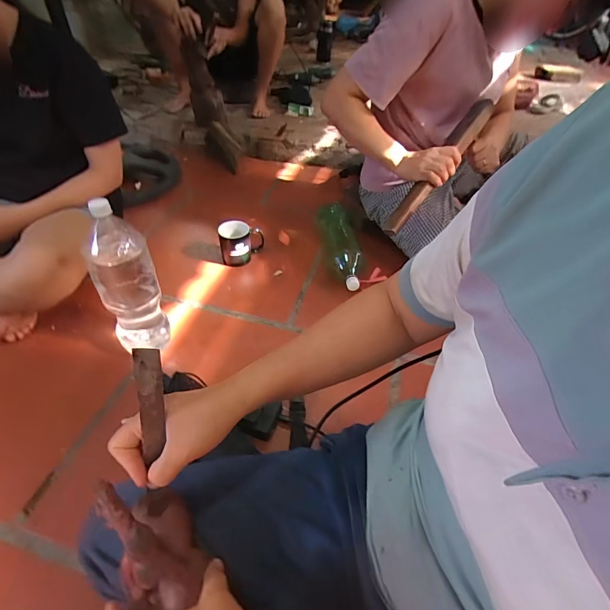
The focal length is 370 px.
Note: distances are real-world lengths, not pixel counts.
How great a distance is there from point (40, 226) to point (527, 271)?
0.866 m

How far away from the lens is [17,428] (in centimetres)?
68.1

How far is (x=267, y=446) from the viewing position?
649 millimetres

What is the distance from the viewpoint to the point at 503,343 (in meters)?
0.222

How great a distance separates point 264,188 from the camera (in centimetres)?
139.0

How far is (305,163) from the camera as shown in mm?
1424

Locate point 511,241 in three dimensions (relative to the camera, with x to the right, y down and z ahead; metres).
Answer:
(0.126, -0.039, 0.224)

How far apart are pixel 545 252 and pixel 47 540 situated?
704mm

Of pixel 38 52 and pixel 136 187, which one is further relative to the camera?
pixel 136 187

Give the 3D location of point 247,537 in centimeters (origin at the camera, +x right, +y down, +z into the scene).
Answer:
(-6.1, 24.7, 38.9)

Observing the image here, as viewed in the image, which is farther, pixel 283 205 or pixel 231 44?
pixel 231 44

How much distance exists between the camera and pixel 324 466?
429 mm

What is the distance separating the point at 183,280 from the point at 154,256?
0.094 m

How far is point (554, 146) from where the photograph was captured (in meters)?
0.207

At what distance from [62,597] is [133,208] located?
95.9 cm

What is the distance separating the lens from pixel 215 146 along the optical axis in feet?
4.676

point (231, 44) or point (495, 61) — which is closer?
point (495, 61)

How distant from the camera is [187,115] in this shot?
1.539m

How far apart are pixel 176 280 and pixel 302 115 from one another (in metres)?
1.092

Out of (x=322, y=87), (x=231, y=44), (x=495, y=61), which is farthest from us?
(x=322, y=87)

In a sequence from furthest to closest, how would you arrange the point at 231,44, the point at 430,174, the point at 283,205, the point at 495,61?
the point at 231,44 → the point at 283,205 → the point at 495,61 → the point at 430,174

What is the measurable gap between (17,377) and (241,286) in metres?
0.496

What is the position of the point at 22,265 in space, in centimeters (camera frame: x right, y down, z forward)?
(-50.2, -7.0, 65.1)
